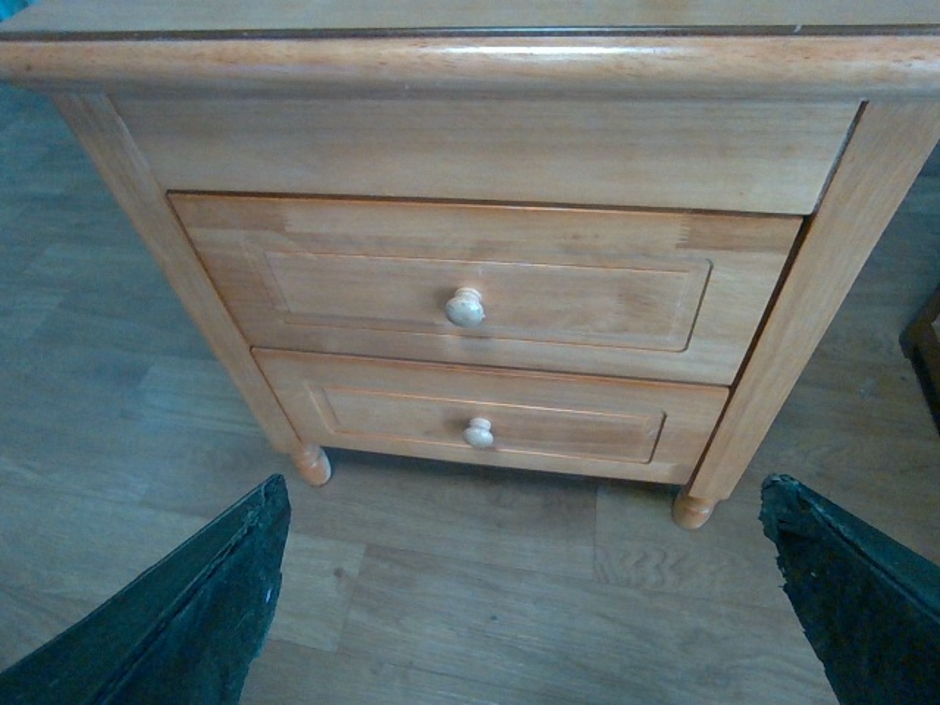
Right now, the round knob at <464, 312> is 27.3 centimetres from the gripper tips.
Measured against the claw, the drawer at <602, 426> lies right.
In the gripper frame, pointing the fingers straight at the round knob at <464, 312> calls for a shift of 1.3 centimetres left and 8.9 centimetres down.
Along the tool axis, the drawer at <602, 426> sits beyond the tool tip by 30.7 centimetres.
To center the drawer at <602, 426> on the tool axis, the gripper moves 9.8 centimetres right and 21.4 centimetres down.
